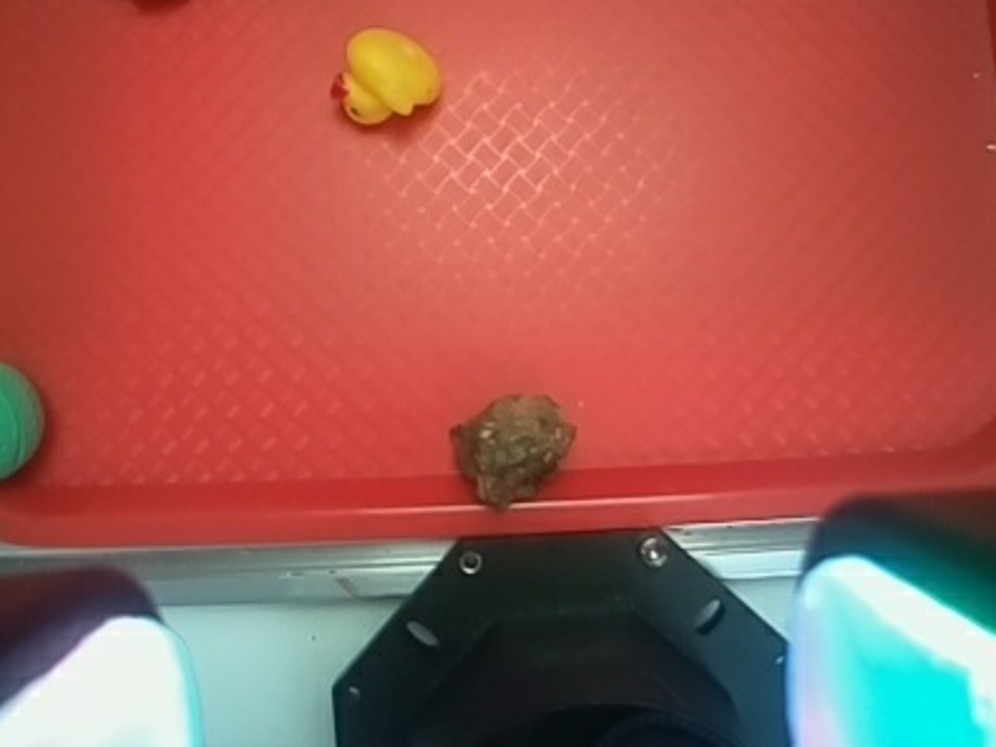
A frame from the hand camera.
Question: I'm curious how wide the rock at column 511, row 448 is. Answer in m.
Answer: Looks like 0.036 m.

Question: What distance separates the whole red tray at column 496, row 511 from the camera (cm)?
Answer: It's about 26.3 cm away.

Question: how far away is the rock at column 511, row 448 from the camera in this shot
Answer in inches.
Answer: It's 9.9 in away.

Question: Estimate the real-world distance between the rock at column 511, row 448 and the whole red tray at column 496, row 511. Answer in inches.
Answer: ~1.0 in

